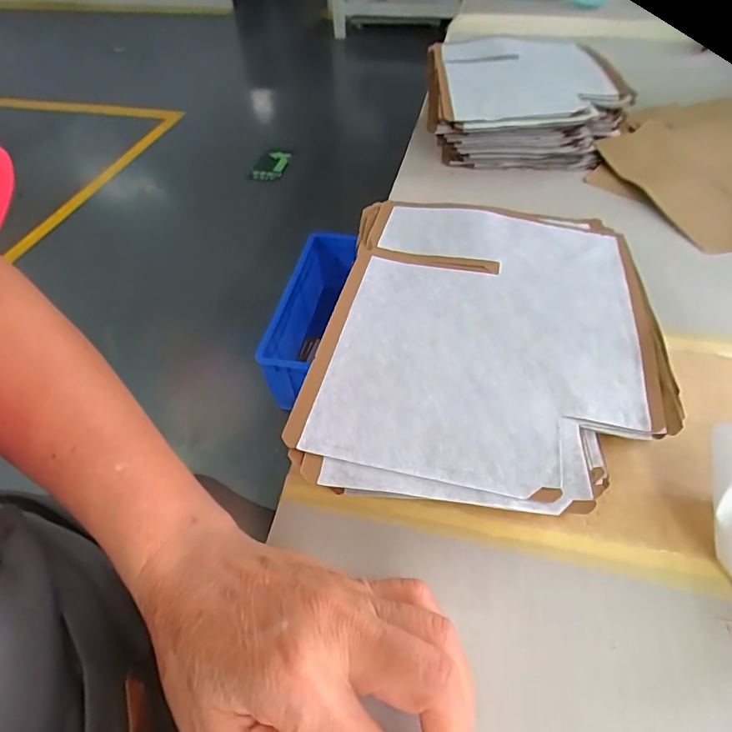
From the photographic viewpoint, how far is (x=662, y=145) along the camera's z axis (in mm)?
503

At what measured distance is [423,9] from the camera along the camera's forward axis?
2352mm

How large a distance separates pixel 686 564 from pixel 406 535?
0.141 m

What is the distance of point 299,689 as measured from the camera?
15.6 cm

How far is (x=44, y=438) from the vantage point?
23.6cm

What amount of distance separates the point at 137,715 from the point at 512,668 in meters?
0.208

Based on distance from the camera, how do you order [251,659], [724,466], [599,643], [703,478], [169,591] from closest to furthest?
[251,659] < [169,591] < [599,643] < [724,466] < [703,478]

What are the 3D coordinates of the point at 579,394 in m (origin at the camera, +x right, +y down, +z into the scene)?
(0.120, 0.016, 0.264)

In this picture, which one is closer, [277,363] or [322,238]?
[277,363]

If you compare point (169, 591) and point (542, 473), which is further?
point (542, 473)

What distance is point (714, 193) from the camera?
44.2cm

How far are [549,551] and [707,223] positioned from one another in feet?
1.169

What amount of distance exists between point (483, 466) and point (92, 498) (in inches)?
7.45

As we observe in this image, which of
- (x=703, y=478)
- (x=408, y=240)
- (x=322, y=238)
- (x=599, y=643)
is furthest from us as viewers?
(x=322, y=238)

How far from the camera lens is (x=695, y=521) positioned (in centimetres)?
25.5

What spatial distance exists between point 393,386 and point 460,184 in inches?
13.21

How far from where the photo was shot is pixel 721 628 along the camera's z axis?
0.720ft

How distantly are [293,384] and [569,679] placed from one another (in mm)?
908

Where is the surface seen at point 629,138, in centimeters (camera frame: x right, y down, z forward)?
(28.2, -24.4, 50.6)

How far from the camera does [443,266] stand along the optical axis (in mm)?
343

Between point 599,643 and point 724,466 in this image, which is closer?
point 599,643

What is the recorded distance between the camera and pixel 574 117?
460 mm

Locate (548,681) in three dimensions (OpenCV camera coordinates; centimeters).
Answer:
(8.1, 14.0, 20.9)
